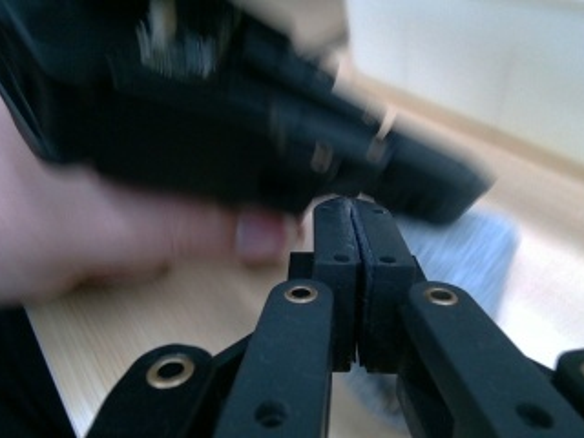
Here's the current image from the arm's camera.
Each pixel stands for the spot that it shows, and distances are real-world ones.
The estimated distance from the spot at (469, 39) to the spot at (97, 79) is 6.4 inches.
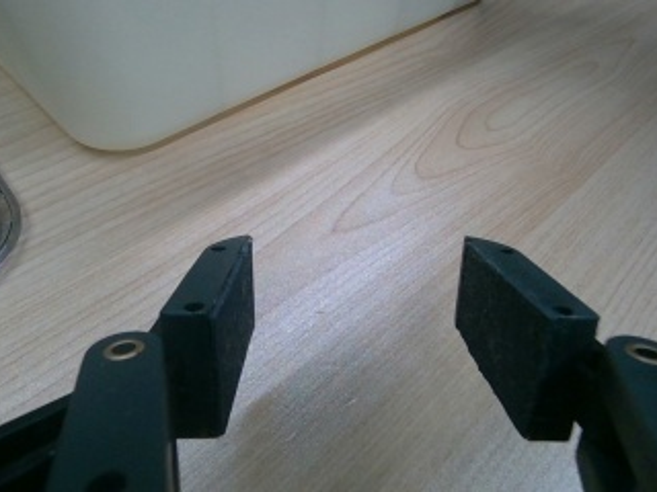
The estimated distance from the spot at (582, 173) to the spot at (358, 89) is 4.2 inches.
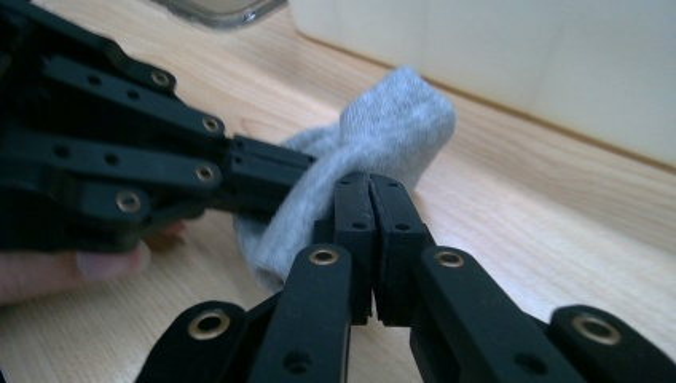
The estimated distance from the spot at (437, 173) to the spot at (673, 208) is 3.5 inches.
